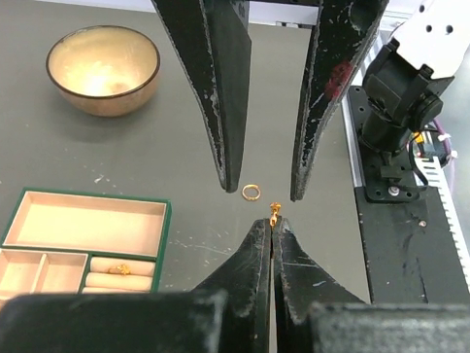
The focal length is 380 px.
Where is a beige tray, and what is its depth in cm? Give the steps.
Position in the image: (50, 220)
Edge pixels: (15, 217), (161, 231)
Size in pixels = √((161 - 15)² + (231 - 217)²) = 147 px
True size ≈ 14.8 cm
Distance from the camera = focal length · true size / size in pixels = 380 · 14.8 / 147 = 38.3 cm
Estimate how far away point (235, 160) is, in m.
0.149
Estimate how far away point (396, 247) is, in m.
0.445
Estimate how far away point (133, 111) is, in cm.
50.4
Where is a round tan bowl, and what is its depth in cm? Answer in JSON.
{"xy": [104, 67], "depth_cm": 50.4}
